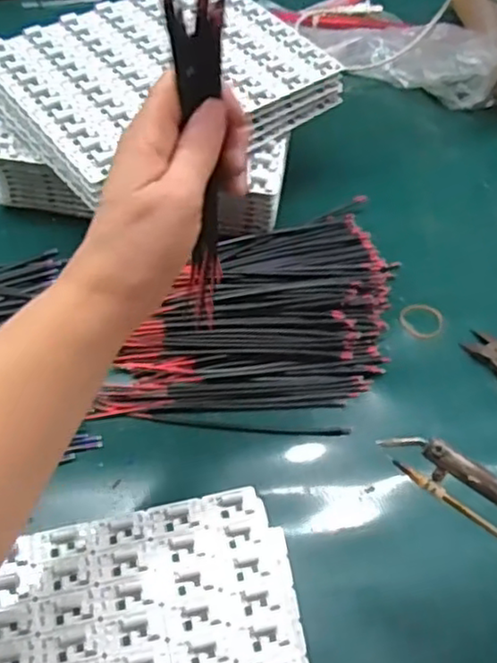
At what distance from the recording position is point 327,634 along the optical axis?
1.296 ft

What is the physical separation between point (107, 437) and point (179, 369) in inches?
2.84

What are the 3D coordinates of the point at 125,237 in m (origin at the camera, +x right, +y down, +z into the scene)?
(-0.055, -0.042, 0.297)

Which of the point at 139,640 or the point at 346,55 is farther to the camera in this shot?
the point at 346,55

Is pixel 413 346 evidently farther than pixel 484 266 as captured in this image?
No

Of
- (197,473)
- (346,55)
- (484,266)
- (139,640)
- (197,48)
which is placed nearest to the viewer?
(197,48)

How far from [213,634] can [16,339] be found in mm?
199

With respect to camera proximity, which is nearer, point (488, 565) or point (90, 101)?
point (488, 565)

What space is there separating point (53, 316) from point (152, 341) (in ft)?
0.640

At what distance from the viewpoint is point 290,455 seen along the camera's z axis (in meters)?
0.460

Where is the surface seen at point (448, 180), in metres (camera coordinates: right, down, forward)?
(0.194, -0.146, 0.649)

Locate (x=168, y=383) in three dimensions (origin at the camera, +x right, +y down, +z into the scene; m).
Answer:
(-0.059, 0.038, 0.488)

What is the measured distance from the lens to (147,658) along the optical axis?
35.7 cm

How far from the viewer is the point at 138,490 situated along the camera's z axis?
0.442 metres

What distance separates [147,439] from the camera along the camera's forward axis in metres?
0.466

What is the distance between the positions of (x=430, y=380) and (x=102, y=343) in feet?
0.922

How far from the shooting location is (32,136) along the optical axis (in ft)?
1.721

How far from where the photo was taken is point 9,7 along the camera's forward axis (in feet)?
2.694

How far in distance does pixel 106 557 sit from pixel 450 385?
275 mm

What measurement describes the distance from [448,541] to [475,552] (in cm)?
1.7

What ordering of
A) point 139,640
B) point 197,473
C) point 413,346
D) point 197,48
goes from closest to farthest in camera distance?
point 197,48 → point 139,640 → point 197,473 → point 413,346

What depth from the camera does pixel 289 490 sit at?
1.457ft

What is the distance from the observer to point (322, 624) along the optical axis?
398 millimetres
